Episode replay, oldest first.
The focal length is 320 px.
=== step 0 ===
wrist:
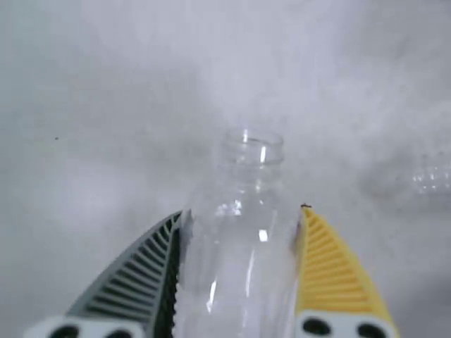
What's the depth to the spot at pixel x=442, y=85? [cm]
13.1 centimeters.
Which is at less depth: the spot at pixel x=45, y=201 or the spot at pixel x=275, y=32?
Should be the spot at pixel x=275, y=32.
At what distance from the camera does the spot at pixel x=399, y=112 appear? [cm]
Approximately 13.5 centimeters.
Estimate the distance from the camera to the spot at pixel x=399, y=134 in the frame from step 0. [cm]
Close to 13.8 centimeters.
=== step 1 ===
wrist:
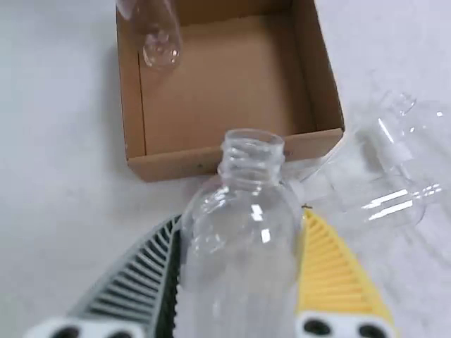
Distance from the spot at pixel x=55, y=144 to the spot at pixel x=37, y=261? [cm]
Close to 10.2 centimeters.
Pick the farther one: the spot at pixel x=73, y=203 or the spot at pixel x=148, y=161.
That would be the spot at pixel x=73, y=203.
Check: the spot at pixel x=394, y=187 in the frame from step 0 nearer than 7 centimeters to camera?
No
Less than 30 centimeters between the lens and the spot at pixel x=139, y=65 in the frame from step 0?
Yes
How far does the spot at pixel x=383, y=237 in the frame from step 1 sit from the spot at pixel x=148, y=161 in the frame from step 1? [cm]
Just about 19.2 centimeters.
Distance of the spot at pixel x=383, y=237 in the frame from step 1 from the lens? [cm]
The depth is 25.4 centimeters.
